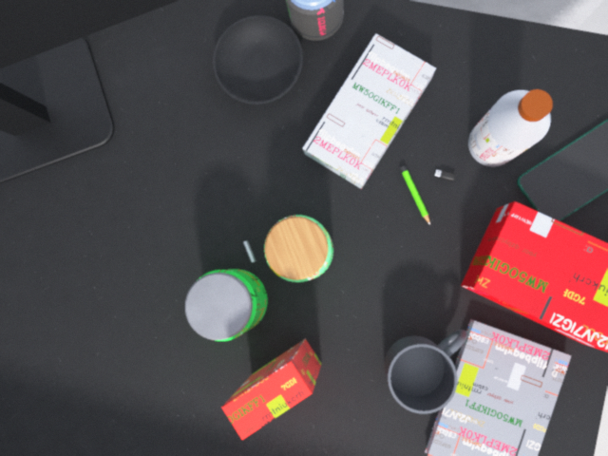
How far from the bowl at (257, 60) is point (472, 203)?
A: 134.0 centimeters
B: 54.5 centimeters
C: 85.5 centimeters
D: 34.8 centimeters
D
The bottle at (511, 126) or the bowl at (257, 60): which one is farther away from the camera?
A: the bowl
B: the bottle
A
Depth reading at point (204, 280)?
A: 62.6 centimeters
B: 33.5 centimeters
A
Depth to point (81, 177), please.
A: 120.4 centimeters
B: 76.3 centimeters
C: 30.6 centimeters
D: 48.3 centimeters
B
What's nearer the camera in this picture, point (472, 203) or the box at (274, 389)?
A: the box at (274, 389)
B: point (472, 203)
A
Tell me the distance from the viewpoint to the jar at (225, 304).
A: 62.2 centimeters
B: 30.9 centimeters
A
Roughly how far is point (81, 177) from the jar at (225, 304) in the actual scene?
A: 30.7 centimeters
B: 14.9 centimeters
A
